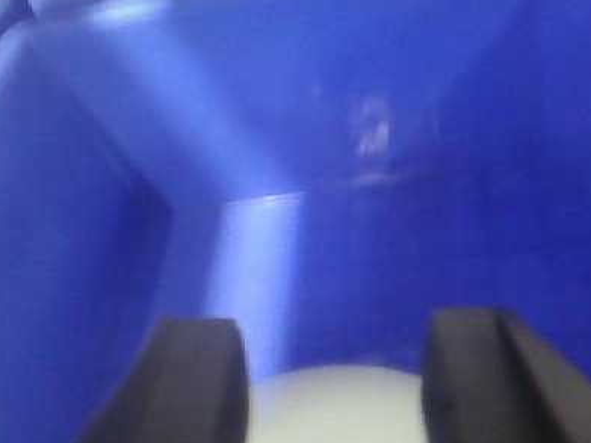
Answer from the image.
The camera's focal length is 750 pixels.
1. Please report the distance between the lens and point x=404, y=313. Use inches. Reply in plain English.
In this image, the depth of point x=404, y=313 is roughly 18.4 in.
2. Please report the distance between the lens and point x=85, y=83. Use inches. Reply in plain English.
In this image, the depth of point x=85, y=83 is roughly 18.7 in.
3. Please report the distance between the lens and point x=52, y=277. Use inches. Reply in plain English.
In this image, the depth of point x=52, y=277 is roughly 17.3 in.
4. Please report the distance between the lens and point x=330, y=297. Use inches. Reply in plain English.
In this image, the depth of point x=330, y=297 is roughly 19.3 in.
